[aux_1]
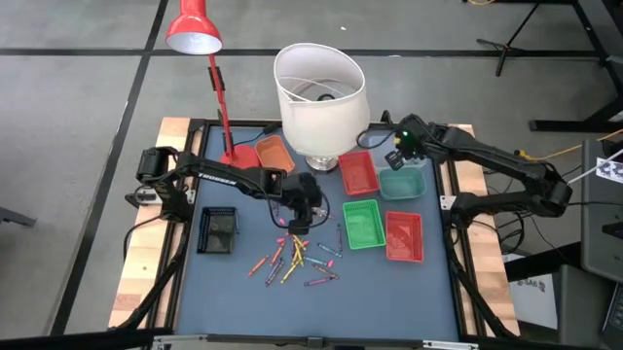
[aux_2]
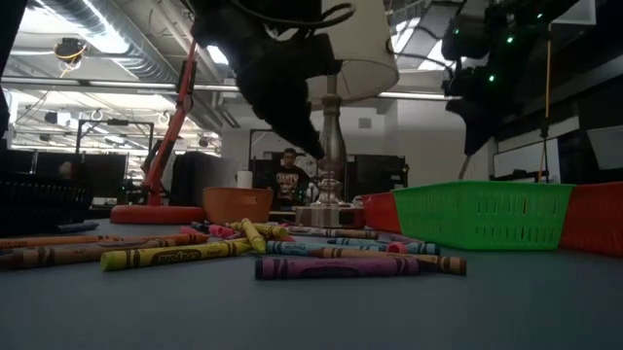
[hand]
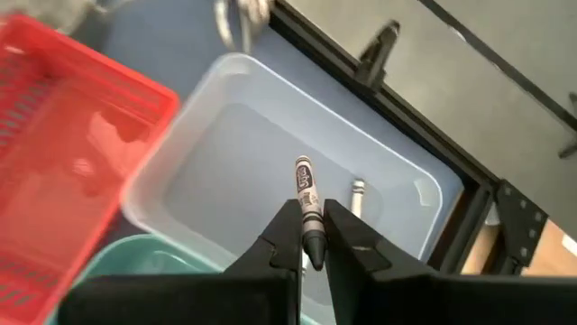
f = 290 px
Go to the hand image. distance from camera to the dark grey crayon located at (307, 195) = 0.102 m
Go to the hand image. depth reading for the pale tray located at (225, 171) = 0.240 m
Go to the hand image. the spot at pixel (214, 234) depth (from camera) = 0.229 m
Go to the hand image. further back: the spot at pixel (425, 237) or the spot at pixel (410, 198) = the spot at pixel (410, 198)
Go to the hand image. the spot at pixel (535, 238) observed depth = 0.268 m
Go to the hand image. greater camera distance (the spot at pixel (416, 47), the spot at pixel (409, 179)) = the spot at pixel (416, 47)
